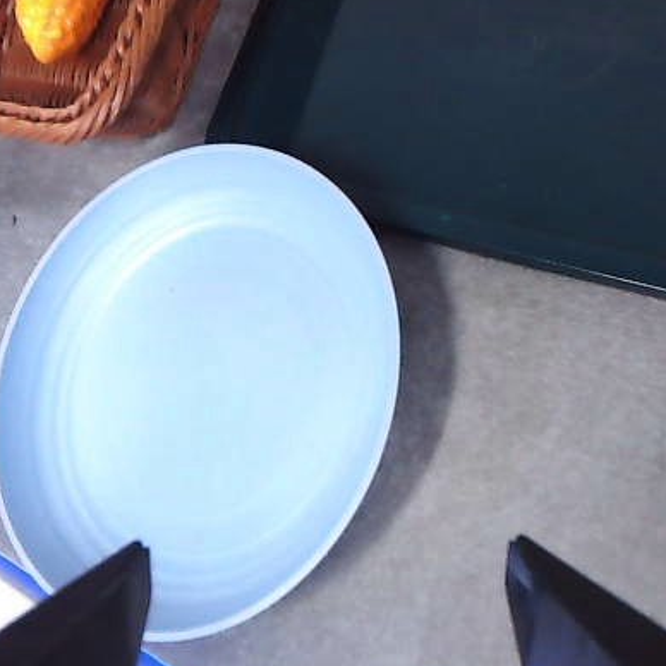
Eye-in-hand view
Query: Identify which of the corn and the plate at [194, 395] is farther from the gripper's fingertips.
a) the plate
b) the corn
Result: b
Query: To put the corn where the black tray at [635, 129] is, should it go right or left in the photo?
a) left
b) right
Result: b
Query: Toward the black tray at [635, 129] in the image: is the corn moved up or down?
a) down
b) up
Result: a
